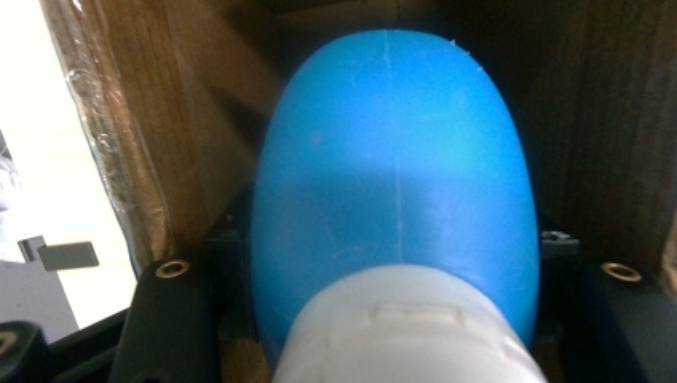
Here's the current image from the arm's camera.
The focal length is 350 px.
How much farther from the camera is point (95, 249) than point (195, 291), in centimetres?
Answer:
20.0 cm
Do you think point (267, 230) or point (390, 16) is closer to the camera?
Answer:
point (267, 230)
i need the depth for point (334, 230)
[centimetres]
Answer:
6.8 cm
